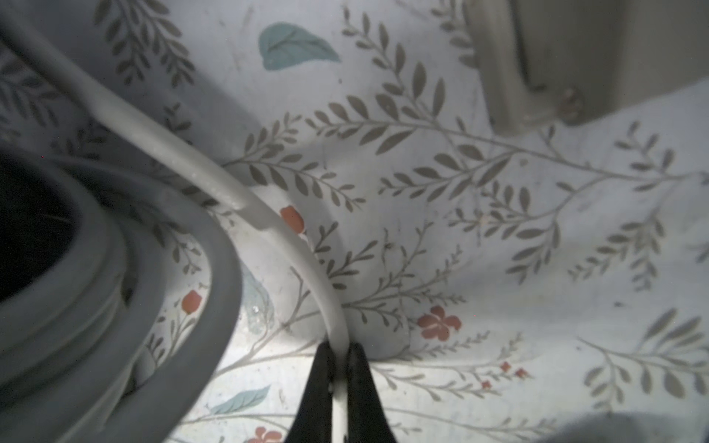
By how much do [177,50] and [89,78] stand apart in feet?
0.084

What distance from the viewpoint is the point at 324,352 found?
3.43 inches

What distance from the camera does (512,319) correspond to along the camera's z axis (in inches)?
3.55

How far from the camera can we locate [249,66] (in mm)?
72

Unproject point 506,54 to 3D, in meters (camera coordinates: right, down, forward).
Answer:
(0.044, -0.041, 0.066)

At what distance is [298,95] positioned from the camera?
2.91 inches

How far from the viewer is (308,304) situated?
0.091 metres

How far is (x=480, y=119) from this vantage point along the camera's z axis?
0.074 m

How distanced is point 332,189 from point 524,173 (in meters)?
0.060

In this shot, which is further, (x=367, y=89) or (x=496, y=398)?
(x=496, y=398)

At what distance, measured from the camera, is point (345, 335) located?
9.1cm

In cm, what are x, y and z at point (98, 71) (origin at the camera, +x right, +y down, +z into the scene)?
(-7.3, -4.1, 7.4)

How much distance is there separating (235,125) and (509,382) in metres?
0.132

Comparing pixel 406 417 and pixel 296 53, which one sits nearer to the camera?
pixel 296 53

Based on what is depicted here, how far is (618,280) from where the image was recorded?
0.085m

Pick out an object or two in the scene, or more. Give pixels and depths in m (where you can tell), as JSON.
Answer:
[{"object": "thin white cord", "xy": [268, 226]}, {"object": "table", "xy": [499, 268], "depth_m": 0.085}]

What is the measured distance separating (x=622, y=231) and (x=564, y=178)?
0.027 meters

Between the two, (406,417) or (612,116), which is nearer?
(612,116)
